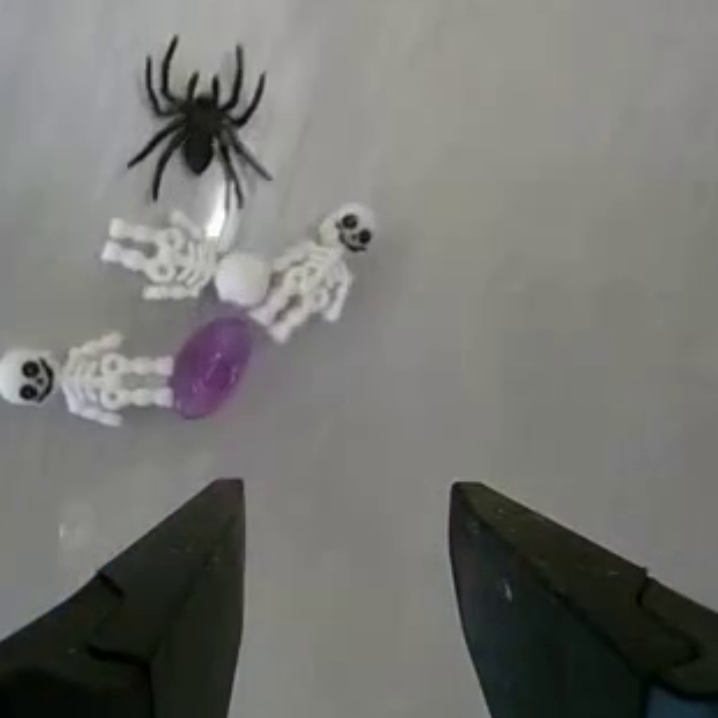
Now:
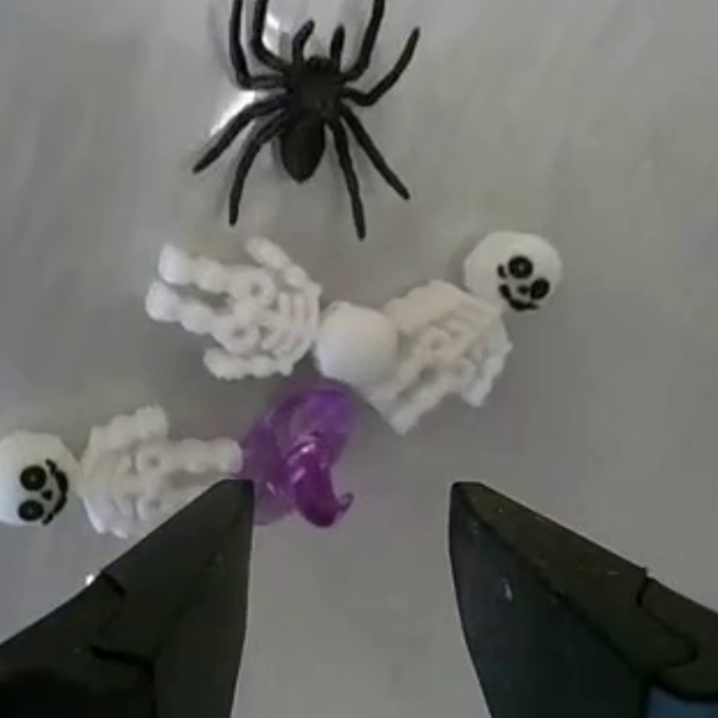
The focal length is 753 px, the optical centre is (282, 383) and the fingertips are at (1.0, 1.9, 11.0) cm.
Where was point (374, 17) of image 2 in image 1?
[238, 70]
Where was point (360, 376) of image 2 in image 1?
[246, 299]
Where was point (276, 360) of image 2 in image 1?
[188, 288]
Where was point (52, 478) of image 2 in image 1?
[43, 370]
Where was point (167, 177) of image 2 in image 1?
[109, 172]
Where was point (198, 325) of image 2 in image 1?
[134, 264]
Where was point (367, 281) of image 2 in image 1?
[249, 239]
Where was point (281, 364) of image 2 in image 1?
[191, 291]
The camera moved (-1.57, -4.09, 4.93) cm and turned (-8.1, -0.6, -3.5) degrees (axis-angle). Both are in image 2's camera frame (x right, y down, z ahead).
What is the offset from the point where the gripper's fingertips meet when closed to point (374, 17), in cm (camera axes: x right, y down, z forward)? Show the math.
Match in image 1: (238, 70)
Lens distortion: small
With the camera's turn undone = (238, 70) rotated by (8.1, 0.6, 3.5) degrees = (267, -65)
Shift in x = 267 - 374 = -107 px
Pixels from centre = 267 - 282 = -15 px
Depth = (focal length * move right - pixels from centre * move ahead) / shift = (753 * (-1.57) - (-15) * 4.93) / (-107) = (-1182.21 - (-73.95)) / (-107) = -1108.26 / (-107) = 10.4 cm
Right of the camera = (x - centre x) * depth / focal length = (374 - 282) * 10.4 / 753 = 1.3 cm
Down from the camera = (y - centre y) * depth / focal length = (17 - 383) * 10.4 / 753 = -5.1 cm
From the fingertips = (right, down, depth) - fingertips = (1.3, -5.1, 10.4) - (1.0, 1.9, 11.0) = (0.3, -7.0, -0.6) cm
Between the fingers? no
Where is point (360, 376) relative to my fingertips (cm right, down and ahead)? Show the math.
Match in image 1: (246, 299)
Lens distortion: small
With the camera's turn undone = (246, 299) rotated by (8.1, 0.6, 3.5) degrees = (262, 187)
Shift in y = 187 - 376 = -189 px
Pixels from centre = 187 - 383 = -196 px
Depth = (focal length * move down - pixels from centre * move ahead) / shift = (753 * (-4.09) - (-196) * 4.93) / (-189) = (-3079.77 - (-966.28)) / (-189) = -2113.49 / (-189) = 11.2 cm
Right of the camera = (x - centre x) * depth / focal length = (360 - 282) * 11.2 / 753 = 1.2 cm
Down from the camera = (y - centre y) * depth / focal length = (376 - 383) * 11.2 / 753 = -0.1 cm
From the fingertips = (right, down, depth) - fingertips = (1.2, -0.1, 11.2) - (1.0, 1.9, 11.0) = (0.2, -2.0, 0.2) cm
Between the fingers? no
